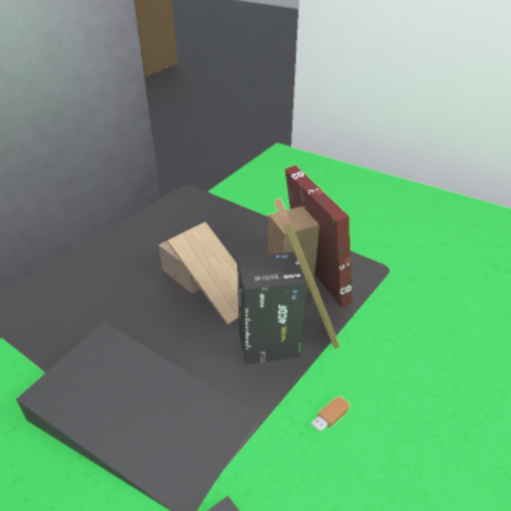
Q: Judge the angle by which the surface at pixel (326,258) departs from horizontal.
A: 80°
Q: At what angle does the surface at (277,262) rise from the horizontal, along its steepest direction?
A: 0°
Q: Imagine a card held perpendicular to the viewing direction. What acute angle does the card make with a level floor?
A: 52°
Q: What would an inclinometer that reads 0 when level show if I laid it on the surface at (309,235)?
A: 89°
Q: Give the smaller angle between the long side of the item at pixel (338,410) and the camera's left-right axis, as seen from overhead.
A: 42°
